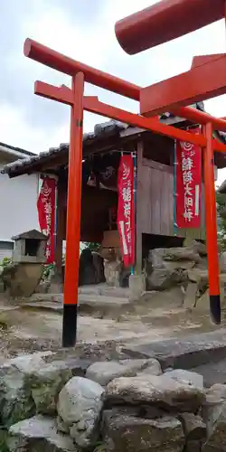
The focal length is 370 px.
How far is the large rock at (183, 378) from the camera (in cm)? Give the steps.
Opposite edges: (166, 370), (203, 384)
True size ≈ 29.4 cm
Size in the image = √((203 - 166)² + (384 - 370)²) = 40 px
Depth = focal length × true size / size in the image = 370 × 29.4 / 40 = 271.9 cm
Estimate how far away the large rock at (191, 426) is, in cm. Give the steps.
Opposite edges: (191, 413), (191, 439)
True size ≈ 17.0 cm
Size in the image = 439 - 413 = 26 px
Depth = focal length × true size / size in the image = 370 × 17.0 / 26 = 241.9 cm
